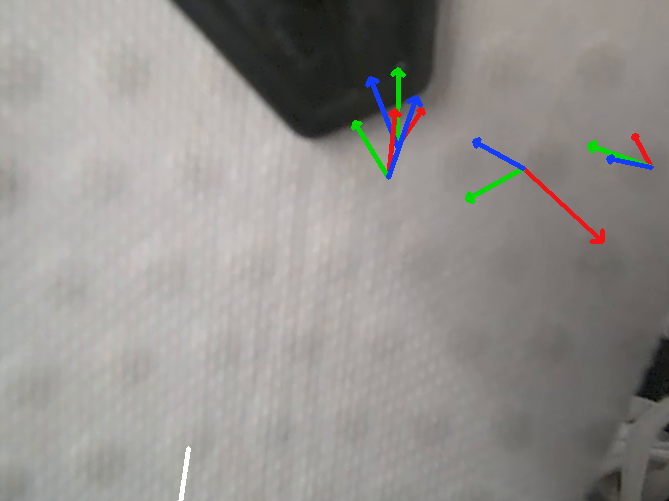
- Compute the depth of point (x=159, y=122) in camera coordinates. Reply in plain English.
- 0.054 m or so.
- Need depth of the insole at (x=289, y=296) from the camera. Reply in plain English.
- Roughly 0.060 m.
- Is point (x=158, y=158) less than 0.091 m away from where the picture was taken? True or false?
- True.
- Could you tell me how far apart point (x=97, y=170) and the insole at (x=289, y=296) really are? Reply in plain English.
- About 0.022 m apart.
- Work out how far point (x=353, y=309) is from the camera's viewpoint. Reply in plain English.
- Somewhere near 0.061 m.
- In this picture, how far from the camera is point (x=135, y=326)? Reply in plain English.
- It's 0.059 m away.
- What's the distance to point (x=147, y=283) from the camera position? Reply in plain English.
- Somewhere near 0.058 m.
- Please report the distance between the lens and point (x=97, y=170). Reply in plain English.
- It's 0.055 m away.
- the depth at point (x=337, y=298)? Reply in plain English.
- That's 0.061 m.
